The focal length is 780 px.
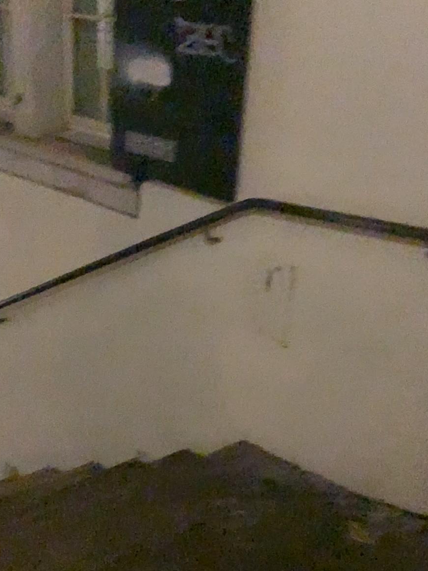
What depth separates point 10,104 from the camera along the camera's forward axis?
380 cm

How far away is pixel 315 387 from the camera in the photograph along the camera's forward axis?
2.54 meters

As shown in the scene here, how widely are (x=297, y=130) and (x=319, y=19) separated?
1.05 ft

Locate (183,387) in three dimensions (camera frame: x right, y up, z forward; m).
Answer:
(-0.12, -0.40, 3.03)

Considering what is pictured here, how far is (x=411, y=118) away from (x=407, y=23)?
0.24m

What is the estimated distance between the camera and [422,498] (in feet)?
7.60

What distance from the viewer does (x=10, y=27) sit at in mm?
3775

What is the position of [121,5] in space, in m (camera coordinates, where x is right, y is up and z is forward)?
(-0.33, 0.98, 2.79)

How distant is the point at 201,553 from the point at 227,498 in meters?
0.30

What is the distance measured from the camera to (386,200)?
2247 mm

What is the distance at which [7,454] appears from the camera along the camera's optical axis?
409 centimetres

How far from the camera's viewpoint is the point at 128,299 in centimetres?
319

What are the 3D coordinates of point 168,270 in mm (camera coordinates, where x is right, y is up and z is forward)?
(-172, 58, 2977)

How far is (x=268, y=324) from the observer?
264cm

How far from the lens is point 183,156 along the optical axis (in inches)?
107

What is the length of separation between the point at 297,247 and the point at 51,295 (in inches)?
58.2
